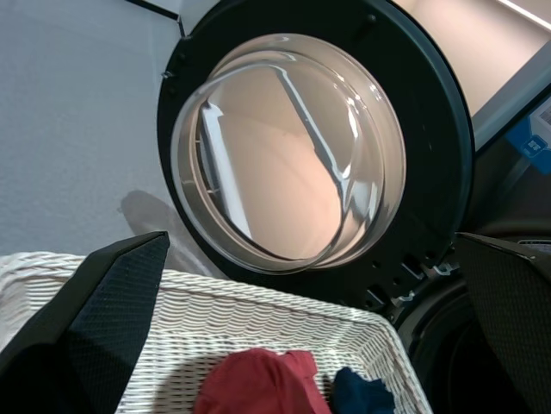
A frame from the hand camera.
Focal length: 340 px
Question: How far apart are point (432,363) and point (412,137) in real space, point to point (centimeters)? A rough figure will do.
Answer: 29 centimeters

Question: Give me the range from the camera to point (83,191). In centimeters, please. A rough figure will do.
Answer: 75 centimeters

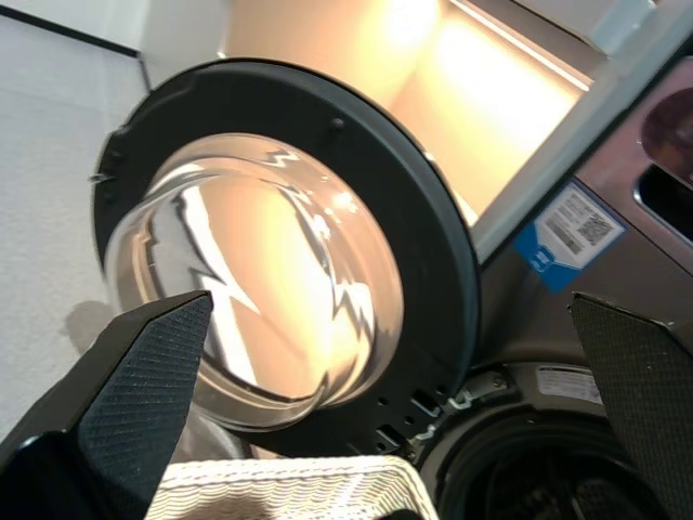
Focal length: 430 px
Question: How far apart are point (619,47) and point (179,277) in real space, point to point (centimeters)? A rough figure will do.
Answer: 41 centimeters

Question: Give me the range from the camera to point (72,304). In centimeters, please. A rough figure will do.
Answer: 77 centimeters

